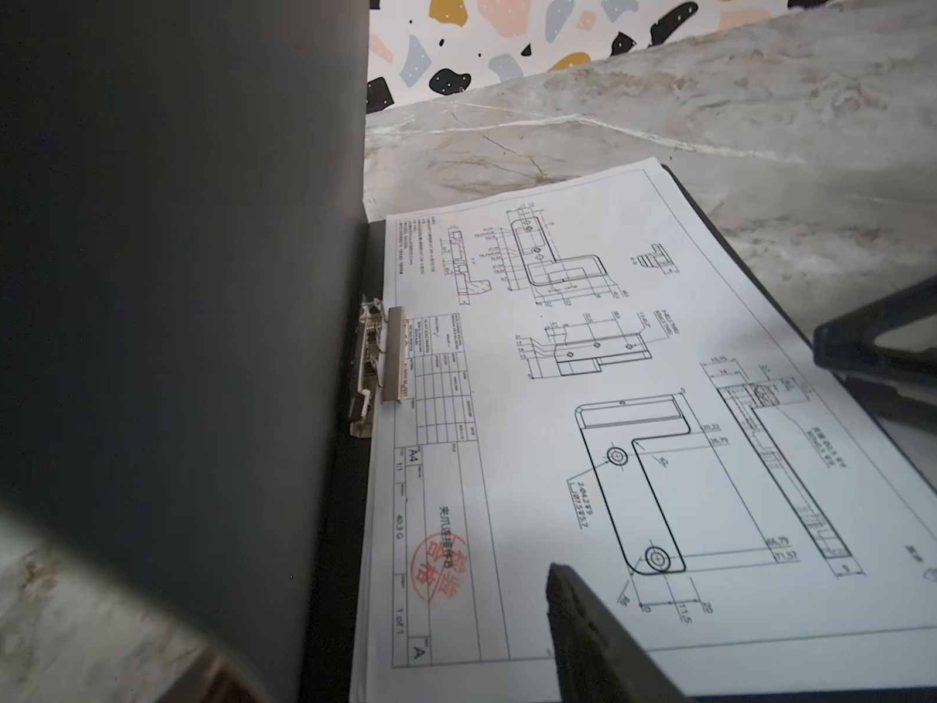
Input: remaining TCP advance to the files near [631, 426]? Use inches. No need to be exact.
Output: 4 in
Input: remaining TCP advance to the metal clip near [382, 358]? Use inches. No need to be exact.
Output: 6 in
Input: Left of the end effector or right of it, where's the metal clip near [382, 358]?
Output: left
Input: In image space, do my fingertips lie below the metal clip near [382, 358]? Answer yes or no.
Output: yes
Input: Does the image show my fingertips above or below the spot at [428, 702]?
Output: above
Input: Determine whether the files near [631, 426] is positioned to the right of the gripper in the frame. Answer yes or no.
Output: yes
